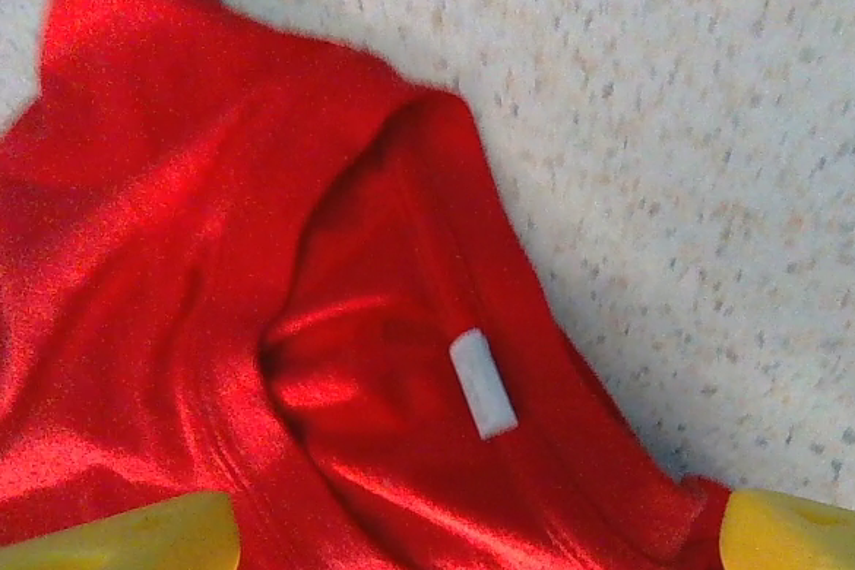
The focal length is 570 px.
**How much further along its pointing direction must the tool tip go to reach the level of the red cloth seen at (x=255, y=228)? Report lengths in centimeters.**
About 9 centimeters along the axis.

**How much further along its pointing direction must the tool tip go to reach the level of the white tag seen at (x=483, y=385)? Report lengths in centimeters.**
About 6 centimeters along the axis.

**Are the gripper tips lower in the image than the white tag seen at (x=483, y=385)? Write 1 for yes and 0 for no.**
1.

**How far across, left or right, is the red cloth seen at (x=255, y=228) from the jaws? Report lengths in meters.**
Around 0.06 meters to the left.

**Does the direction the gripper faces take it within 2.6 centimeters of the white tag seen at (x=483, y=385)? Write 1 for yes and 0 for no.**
1

